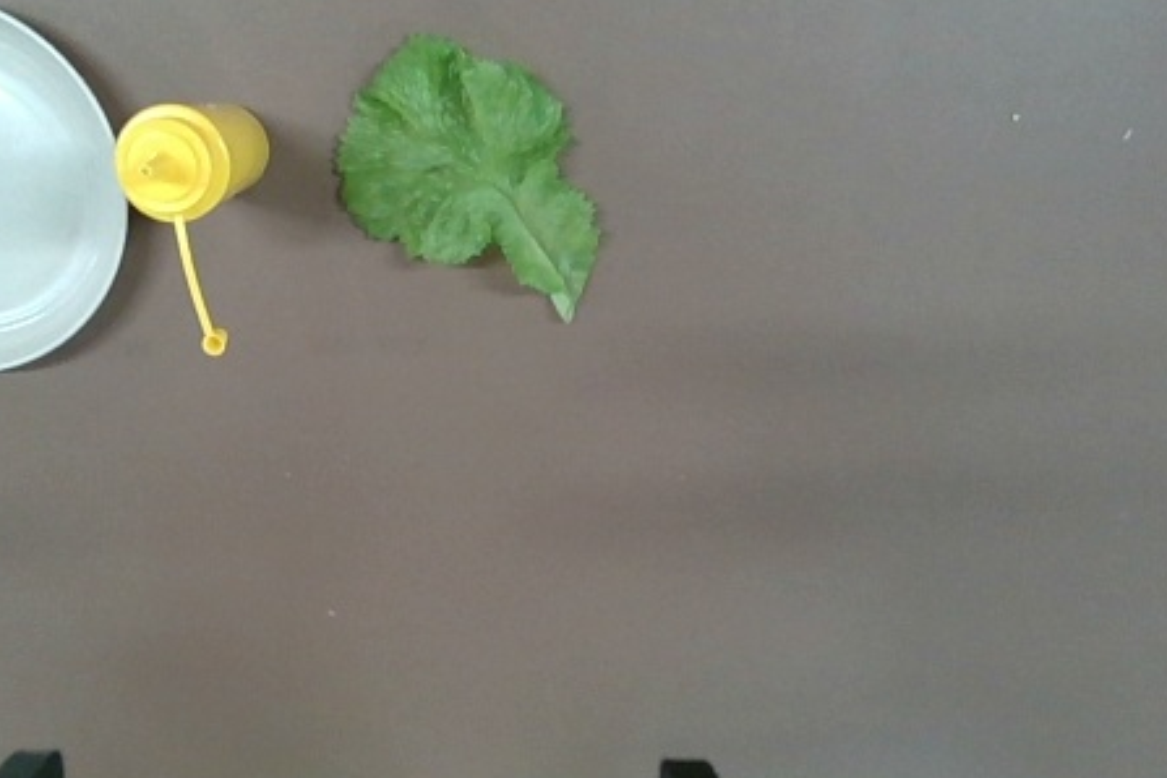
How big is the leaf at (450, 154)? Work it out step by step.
Physical span ≈ 14.1 cm
Endpoints: (352, 113), (593, 214)
Span in the image = √((593 - 352)² + (214 - 113)²) = 261 px
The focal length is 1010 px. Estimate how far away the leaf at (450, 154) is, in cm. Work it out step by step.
Depth = focal length × physical span / span in the image = 1010 × 14.1 / 261 = 54.6 cm
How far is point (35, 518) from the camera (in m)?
0.611
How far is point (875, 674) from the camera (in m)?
0.653
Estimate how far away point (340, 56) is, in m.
0.533
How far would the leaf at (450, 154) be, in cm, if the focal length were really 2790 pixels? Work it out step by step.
Depth = focal length × physical span / span in the image = 2790 × 14.1 / 261 = 150.7 cm
